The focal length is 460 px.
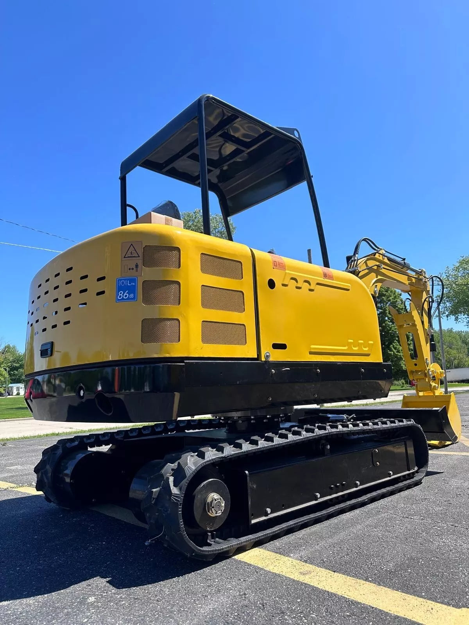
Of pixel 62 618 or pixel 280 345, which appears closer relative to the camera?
pixel 62 618

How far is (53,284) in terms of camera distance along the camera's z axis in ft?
13.4

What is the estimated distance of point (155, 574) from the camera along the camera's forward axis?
10.4 ft

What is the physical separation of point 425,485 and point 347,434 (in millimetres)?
1662

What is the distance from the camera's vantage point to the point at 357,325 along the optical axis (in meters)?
5.06

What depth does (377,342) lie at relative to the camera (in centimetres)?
530

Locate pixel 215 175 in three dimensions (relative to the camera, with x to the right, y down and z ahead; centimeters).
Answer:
(-23, -170, 566)

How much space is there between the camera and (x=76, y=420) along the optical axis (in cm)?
374

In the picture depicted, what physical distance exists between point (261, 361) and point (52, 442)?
8.81m

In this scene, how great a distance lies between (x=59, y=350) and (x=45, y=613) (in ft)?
6.18

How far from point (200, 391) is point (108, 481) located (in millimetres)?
2105

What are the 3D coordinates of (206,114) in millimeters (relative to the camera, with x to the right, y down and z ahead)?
(-274, -1919, 4426)

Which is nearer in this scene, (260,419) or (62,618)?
(62,618)

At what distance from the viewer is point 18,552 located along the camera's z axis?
3717 millimetres

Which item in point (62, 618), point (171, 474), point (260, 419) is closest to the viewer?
point (62, 618)

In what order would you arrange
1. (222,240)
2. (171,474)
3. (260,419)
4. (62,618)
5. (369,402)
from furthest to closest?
(369,402) → (260,419) → (222,240) → (171,474) → (62,618)

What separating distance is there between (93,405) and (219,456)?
1.07m

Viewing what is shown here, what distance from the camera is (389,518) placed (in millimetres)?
4176

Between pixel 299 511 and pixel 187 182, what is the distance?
13.5 feet

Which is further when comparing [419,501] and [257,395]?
[419,501]

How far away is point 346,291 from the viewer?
5055mm

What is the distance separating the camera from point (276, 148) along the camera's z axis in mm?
5109

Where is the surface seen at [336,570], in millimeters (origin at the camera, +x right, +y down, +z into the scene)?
(684, 1737, 3074)
